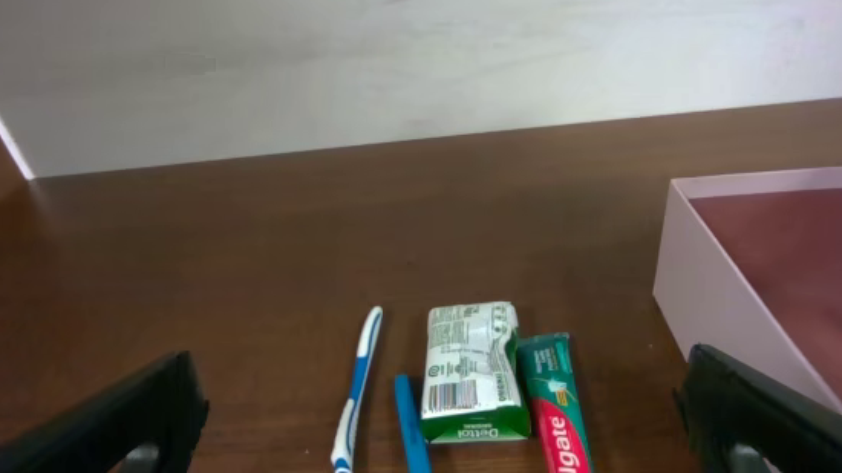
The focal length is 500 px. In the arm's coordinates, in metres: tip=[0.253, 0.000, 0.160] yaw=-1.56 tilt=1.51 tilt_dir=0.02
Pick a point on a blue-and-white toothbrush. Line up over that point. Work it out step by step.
Blue-and-white toothbrush: pixel (343, 449)
Where the gripper would land: below the image
Error right in the image ≈ -0.068 m
Error up in the image ≈ 0.092 m
Image right, in the arm's axes = (cos(yaw), sin(yaw)) = (cos(-1.56), sin(-1.56)) = (0.011, -1.000)
Image up, in the arm's axes = (-sin(yaw), cos(yaw)) = (1.000, 0.011)
Move = error right × image right + error up × image up = -0.068 × (0.011, -1.000) + 0.092 × (1.000, 0.011) = (0.091, 0.069) m
Target = tip + move = (0.253, 0.000) + (0.091, 0.069) = (0.344, 0.069) m
Length of the move = √(0.091² + 0.069²) = 0.114 m
Lined up before moving (within 0.02 m)? 0.114 ≥ 0.02, so no
